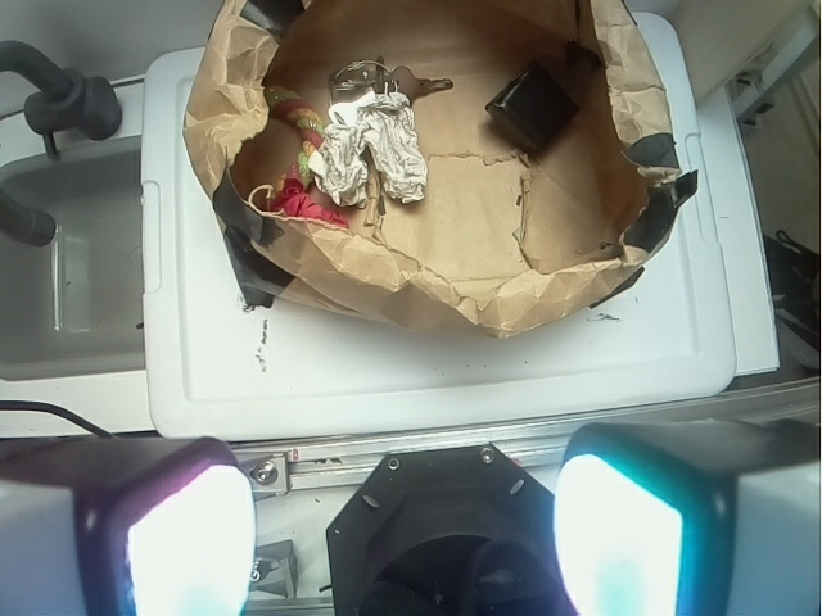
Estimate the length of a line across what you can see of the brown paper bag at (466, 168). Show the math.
Real span: about 21.8 cm
Opposite edges: (194, 168), (677, 168)
Apparent span = 677 - 194 = 483 px
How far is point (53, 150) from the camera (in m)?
0.31
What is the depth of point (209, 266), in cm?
29.7
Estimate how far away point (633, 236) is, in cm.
17.9
